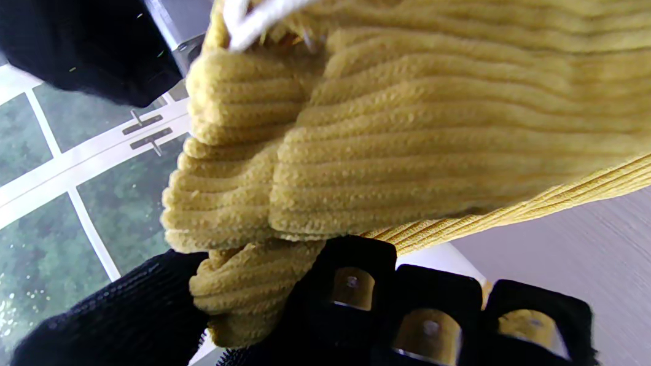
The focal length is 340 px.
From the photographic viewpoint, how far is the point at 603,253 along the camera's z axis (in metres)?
0.275

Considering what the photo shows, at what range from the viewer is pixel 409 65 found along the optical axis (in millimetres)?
83

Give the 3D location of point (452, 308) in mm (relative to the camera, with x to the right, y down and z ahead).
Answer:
(34, 34, 89)

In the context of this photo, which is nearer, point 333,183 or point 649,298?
point 333,183

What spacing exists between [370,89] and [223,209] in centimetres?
4.7

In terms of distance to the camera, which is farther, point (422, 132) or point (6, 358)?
point (6, 358)

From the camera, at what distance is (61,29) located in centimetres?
16.9

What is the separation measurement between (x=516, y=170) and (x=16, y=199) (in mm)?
625

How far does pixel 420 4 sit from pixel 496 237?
1.200 feet

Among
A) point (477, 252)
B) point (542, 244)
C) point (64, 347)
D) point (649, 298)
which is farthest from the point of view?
point (477, 252)

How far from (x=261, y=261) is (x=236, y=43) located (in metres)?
0.055

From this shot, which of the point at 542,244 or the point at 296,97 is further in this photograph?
the point at 542,244

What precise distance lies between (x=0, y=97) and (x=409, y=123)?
0.789 meters

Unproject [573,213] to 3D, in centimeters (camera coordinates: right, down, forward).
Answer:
(20.6, 2.6, 27.8)

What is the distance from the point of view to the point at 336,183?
0.268 feet

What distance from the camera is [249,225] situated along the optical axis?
8.5 centimetres

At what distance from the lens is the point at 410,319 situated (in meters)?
0.086

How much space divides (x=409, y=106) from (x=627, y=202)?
0.247m

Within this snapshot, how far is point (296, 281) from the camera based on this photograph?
0.095 metres

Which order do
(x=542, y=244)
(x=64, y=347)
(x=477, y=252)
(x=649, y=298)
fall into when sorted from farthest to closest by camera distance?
(x=477, y=252), (x=542, y=244), (x=649, y=298), (x=64, y=347)

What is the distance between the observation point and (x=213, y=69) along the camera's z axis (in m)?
0.084

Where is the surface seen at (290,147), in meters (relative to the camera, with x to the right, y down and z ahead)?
(-0.009, -0.008, 0.084)

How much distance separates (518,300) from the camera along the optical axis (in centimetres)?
9.0
